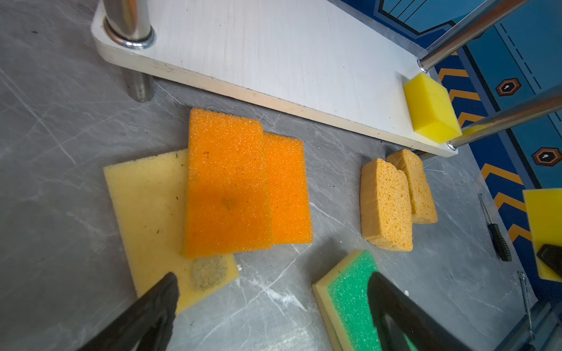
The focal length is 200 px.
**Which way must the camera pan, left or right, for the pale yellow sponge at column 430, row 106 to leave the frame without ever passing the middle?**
left

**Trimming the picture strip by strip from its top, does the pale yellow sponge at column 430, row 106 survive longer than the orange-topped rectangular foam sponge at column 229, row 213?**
no

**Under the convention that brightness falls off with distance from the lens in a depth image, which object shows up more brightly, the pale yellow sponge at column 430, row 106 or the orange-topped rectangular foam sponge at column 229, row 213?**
the orange-topped rectangular foam sponge

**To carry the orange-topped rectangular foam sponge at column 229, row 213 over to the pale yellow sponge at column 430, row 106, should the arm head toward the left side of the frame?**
no

